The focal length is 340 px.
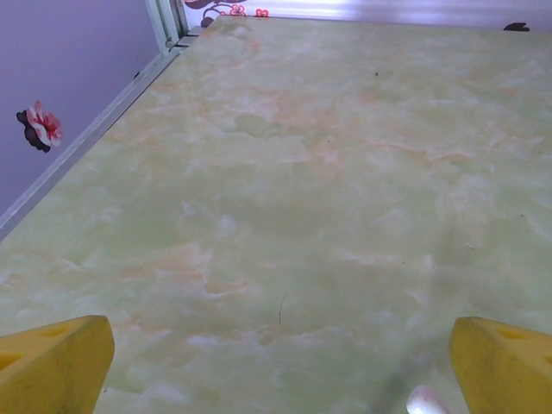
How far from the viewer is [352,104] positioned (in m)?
0.280

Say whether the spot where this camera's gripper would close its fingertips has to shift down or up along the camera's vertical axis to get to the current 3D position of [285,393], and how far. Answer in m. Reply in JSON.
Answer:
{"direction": "down", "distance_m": 0.050}

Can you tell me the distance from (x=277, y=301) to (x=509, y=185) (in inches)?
6.49

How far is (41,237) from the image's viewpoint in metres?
0.206

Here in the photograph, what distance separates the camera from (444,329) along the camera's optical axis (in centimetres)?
15.7

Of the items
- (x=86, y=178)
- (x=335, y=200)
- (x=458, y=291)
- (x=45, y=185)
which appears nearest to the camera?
(x=458, y=291)

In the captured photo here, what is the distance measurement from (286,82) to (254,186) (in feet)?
0.440

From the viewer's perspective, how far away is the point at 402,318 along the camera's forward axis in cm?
16.1

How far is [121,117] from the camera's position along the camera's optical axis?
288 millimetres

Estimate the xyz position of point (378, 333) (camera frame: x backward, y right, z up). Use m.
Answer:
(-0.158, 0.048, -0.059)

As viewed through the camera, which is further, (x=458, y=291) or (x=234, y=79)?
(x=234, y=79)

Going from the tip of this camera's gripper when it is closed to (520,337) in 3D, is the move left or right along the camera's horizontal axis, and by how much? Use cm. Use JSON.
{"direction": "right", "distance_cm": 5.5}

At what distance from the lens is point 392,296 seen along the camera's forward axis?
169 mm

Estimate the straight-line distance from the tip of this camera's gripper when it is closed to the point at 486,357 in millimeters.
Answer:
51

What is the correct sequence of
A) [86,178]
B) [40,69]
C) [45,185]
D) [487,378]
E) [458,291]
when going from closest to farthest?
[487,378] < [458,291] < [86,178] < [45,185] < [40,69]

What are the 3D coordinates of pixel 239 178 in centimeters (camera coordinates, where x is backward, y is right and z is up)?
(-23.1, -2.5, 1.9)

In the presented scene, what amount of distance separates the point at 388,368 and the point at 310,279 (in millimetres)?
54

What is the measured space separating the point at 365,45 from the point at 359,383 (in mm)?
324

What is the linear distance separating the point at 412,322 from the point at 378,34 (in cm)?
32.0

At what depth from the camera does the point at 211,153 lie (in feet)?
0.818

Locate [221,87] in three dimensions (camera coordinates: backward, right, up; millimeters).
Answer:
(-311, -50, 110)

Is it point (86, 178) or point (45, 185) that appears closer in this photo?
point (86, 178)

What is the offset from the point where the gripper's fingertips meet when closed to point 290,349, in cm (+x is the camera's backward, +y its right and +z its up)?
(-6.0, 0.5, -3.6)

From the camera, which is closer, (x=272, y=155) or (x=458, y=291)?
(x=458, y=291)

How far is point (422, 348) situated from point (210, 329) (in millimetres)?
99

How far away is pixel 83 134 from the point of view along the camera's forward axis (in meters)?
0.342

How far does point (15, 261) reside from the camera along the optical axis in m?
0.195
